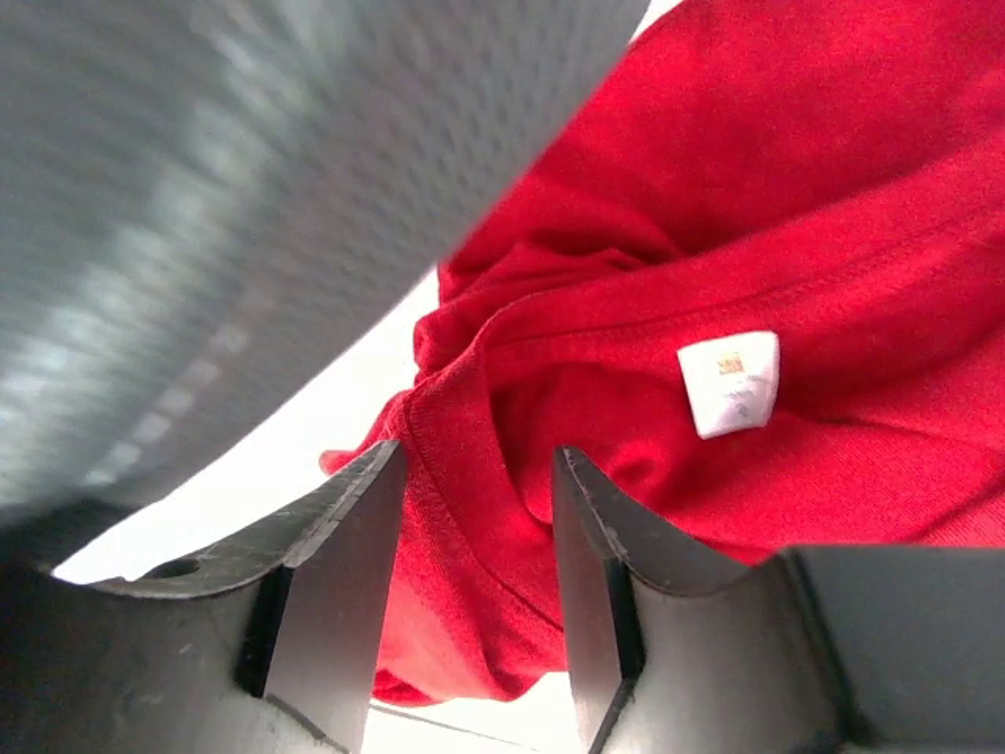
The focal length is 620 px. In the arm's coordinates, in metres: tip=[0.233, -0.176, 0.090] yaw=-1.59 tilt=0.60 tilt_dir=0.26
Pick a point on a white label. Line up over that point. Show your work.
White label: pixel (730, 373)
Where the gripper would land: (482, 441)
Error right in the picture ~ 0.063 m
Error up in the picture ~ 0.016 m
Picture right, in the arm's axes = (cos(yaw), sin(yaw)) = (cos(-1.59), sin(-1.59)) = (-0.019, -1.000)
Picture up, in the arm's axes = (-sin(yaw), cos(yaw)) = (1.000, -0.019)
Move = error right * picture right + error up * picture up = 0.063 * (-0.019, -1.000) + 0.016 * (1.000, -0.019) = (0.015, -0.063) m
Goal = tip + move = (0.233, -0.176) + (0.015, -0.063) = (0.248, -0.239) m
Distance to move = sqrt(0.015**2 + (-0.063)**2) = 0.065 m
Lined up already (within 0.02 m)? 0.065 >= 0.02, so no
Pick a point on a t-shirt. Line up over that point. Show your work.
T-shirt: pixel (782, 168)
Where the gripper would land: (482, 441)
Error right in the picture ~ 0.077 m
Error up in the picture ~ 0.068 m
Picture right, in the arm's axes = (cos(yaw), sin(yaw)) = (cos(-1.59), sin(-1.59)) = (-0.019, -1.000)
Picture up, in the arm's axes = (-sin(yaw), cos(yaw)) = (1.000, -0.019)
Move = error right * picture right + error up * picture up = 0.077 * (-0.019, -1.000) + 0.068 * (1.000, -0.019) = (0.067, -0.078) m
Goal = tip + move = (0.233, -0.176) + (0.067, -0.078) = (0.300, -0.254) m
Distance to move = sqrt(0.067**2 + (-0.078)**2) = 0.103 m
Lined up already (within 0.02 m)? 0.103 >= 0.02, so no
